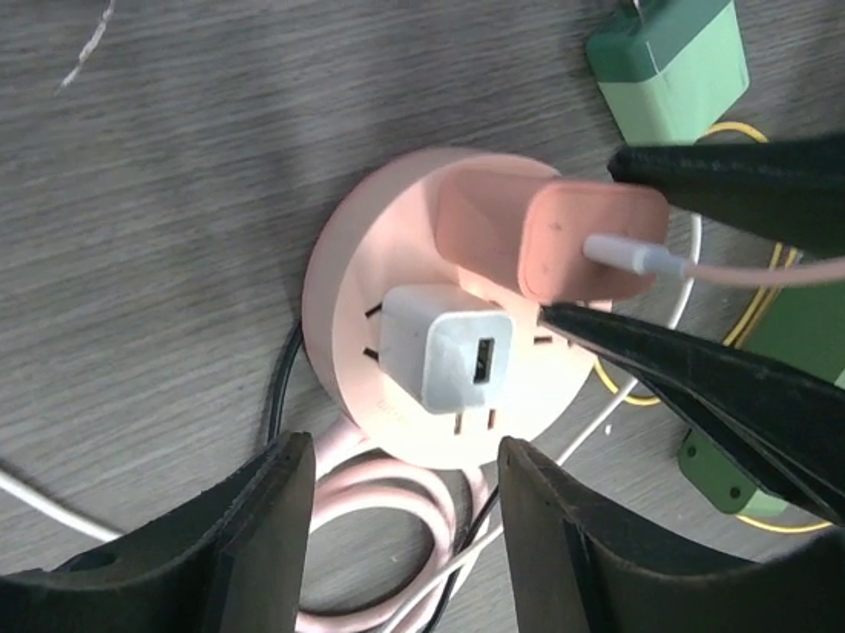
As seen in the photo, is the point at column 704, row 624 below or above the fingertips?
below
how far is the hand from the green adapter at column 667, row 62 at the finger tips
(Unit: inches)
5.6 inches
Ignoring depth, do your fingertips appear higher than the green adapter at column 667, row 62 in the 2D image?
no
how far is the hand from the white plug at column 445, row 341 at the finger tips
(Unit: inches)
1.1 inches
